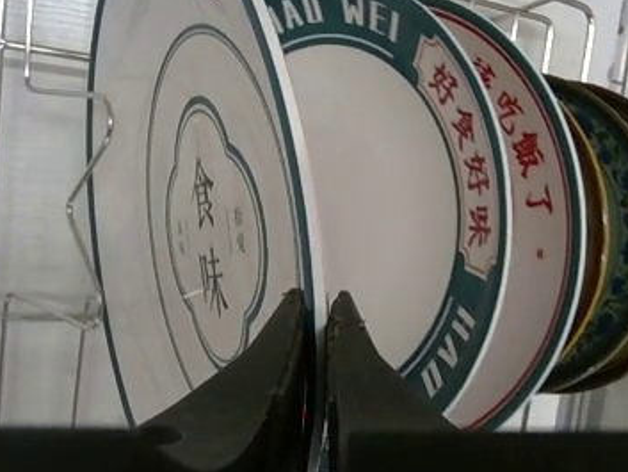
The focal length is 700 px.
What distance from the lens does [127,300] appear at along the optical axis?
0.851 feet

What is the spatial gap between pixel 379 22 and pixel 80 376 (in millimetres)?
213

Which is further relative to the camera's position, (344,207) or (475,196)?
(344,207)

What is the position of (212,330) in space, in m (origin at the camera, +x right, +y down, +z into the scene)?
(-0.030, 0.028, 0.207)

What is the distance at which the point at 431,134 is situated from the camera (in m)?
0.24

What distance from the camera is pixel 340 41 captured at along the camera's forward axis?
0.846 ft

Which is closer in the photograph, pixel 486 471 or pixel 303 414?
pixel 486 471

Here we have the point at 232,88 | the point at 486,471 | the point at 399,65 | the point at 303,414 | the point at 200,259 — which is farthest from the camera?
the point at 399,65

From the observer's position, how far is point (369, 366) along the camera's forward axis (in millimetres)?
100

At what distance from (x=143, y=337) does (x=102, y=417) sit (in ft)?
0.38

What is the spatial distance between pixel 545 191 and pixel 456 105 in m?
0.04

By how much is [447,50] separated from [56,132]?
17.6cm

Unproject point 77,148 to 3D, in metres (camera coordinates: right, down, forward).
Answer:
(-0.105, -0.039, 0.314)

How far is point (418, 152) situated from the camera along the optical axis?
24.4 centimetres

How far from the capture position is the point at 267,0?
266 mm

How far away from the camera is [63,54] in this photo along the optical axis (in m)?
0.30

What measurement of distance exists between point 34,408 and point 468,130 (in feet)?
0.77

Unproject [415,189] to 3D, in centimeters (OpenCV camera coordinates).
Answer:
(3.6, -1.6, 24.6)

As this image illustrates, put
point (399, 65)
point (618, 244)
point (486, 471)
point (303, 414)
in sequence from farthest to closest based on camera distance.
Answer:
point (618, 244) > point (399, 65) > point (303, 414) > point (486, 471)

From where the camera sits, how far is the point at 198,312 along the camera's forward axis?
214mm

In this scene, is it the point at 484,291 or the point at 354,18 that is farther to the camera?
the point at 354,18

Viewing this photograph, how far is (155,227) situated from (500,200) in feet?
0.37

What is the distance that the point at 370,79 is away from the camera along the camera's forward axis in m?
0.25
